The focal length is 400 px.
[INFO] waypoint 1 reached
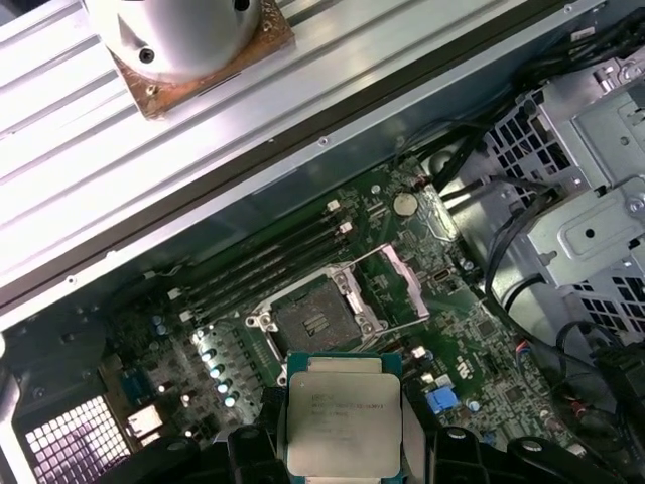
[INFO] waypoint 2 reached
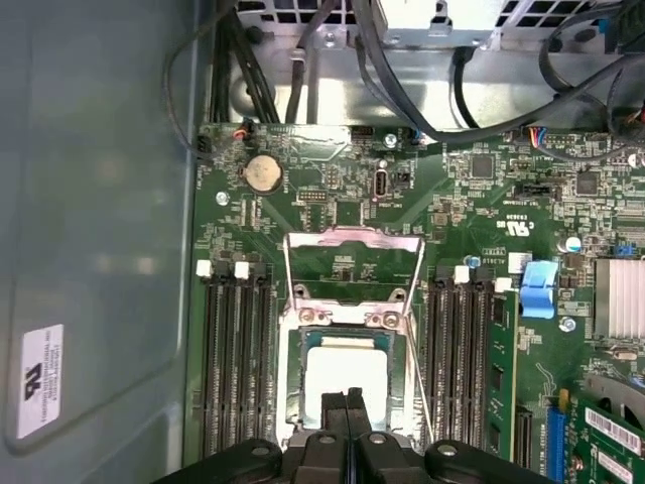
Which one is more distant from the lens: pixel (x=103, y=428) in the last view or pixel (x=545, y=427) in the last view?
pixel (x=545, y=427) in the last view
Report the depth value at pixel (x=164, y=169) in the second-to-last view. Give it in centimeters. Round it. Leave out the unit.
36
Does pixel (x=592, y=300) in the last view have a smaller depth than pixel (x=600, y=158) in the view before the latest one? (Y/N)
Y.
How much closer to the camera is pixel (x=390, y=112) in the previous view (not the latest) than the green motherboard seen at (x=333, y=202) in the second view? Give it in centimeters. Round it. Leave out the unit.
3
